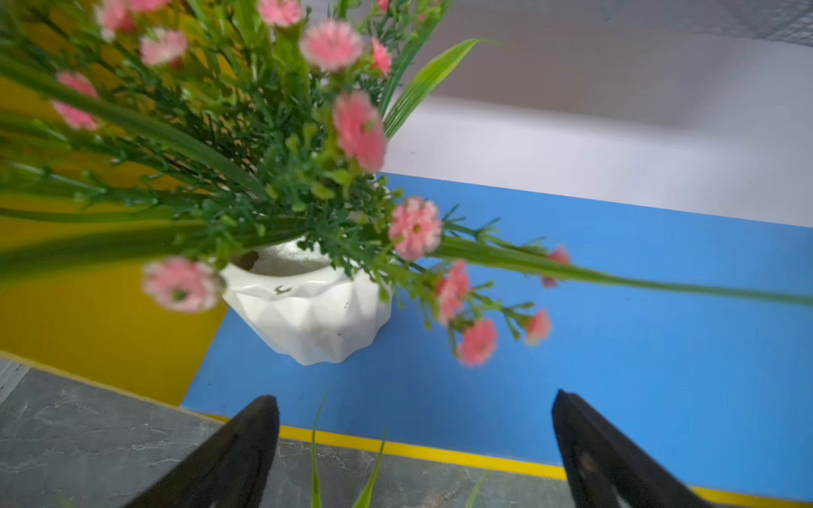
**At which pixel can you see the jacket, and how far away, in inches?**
I don't see any jacket in this image.

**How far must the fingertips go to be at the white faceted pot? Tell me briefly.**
Estimated at 2.4 inches.

